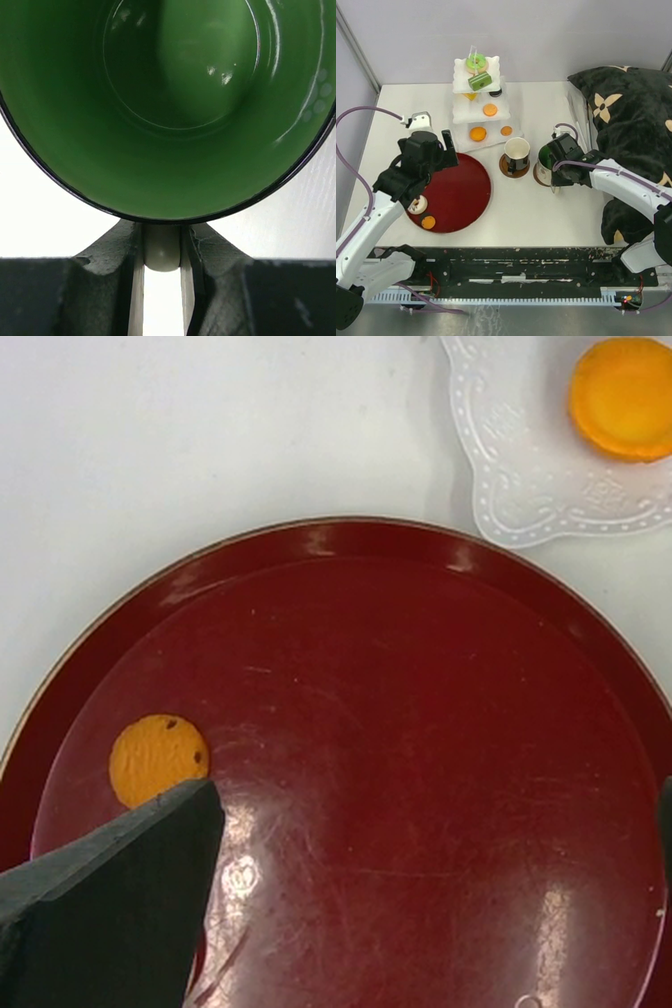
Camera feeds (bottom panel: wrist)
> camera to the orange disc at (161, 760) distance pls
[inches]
About 13.4in.
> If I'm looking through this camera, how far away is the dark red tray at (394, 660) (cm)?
About 35.4cm.
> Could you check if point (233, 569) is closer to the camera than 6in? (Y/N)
N.
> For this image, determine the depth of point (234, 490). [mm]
About 373mm.
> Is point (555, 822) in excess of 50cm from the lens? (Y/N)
N.
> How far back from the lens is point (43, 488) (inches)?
About 14.8in.
